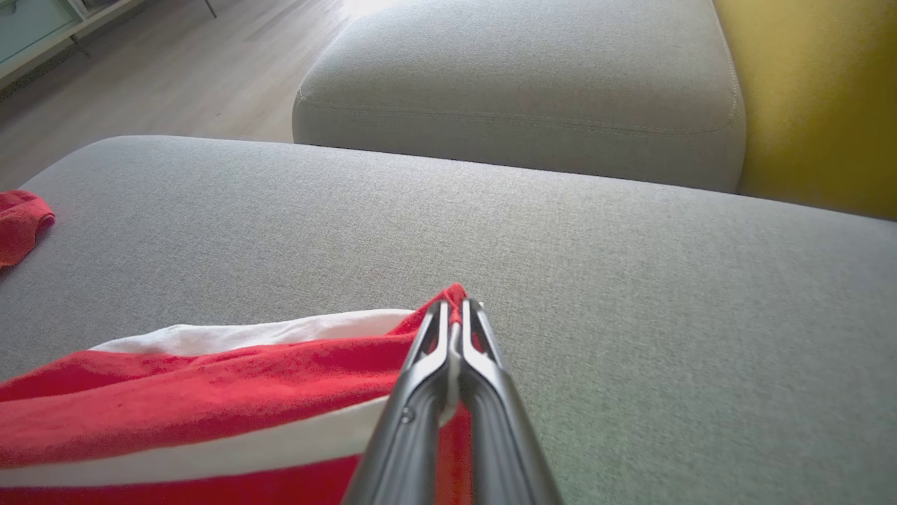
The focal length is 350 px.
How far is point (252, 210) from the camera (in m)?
0.261
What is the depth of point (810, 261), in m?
0.193
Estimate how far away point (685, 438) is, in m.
0.143
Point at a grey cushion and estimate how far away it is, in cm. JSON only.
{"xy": [518, 90], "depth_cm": 37.3}
